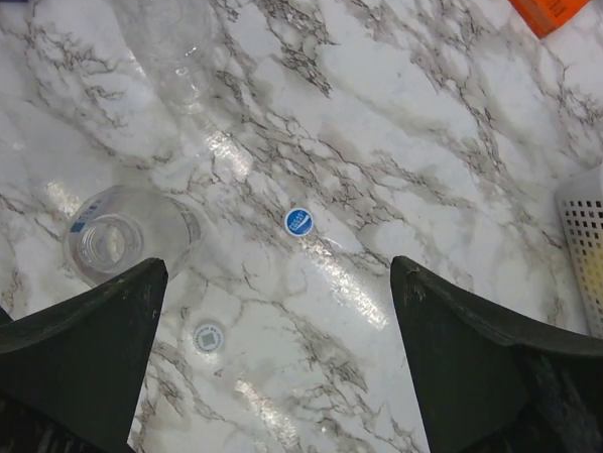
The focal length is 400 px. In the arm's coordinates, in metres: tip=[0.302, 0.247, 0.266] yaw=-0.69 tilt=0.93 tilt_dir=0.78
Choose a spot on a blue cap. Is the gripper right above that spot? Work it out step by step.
Blue cap: at (298, 222)
Where the gripper would land: (254, 245)
Offset right in the picture ≈ 0.045 m
Offset up in the picture ≈ 0.023 m
Picture right, in the arm's axes = (cos(yaw), sin(yaw)) = (cos(-0.69), sin(-0.69)) = (0.771, -0.637)
Picture up, in the arm's axes = (-sin(yaw), cos(yaw)) = (0.637, 0.771)
Move = offset right · picture right + offset up · picture up = 0.045 · (0.771, -0.637) + 0.023 · (0.637, 0.771) = (0.049, -0.011) m
Target = tip + move = (0.302, 0.247) + (0.049, -0.011) = (0.351, 0.236) m
Distance to move = √(0.049² + (-0.011)²) = 0.050 m
Lined up (within 0.02 m)? 0.050 ≥ 0.02, so no
